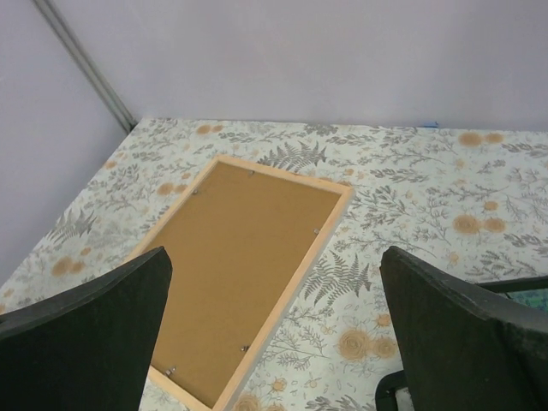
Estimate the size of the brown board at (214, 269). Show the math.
Actual span ≈ 40.7 cm
Endpoints: (154, 366), (273, 176)
Span in the image = √((273 − 154)² + (366 − 176)²) = 224 px
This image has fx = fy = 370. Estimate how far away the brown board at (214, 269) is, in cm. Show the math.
Depth = focal length × actual span ÷ span in the image = 370 × 40.7 ÷ 224 = 67.2 cm
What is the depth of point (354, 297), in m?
0.561
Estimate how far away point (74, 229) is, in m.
0.830
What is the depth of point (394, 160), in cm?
71.5
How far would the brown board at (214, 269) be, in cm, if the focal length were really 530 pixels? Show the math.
Depth = focal length × actual span ÷ span in the image = 530 × 40.7 ÷ 224 = 96.3 cm
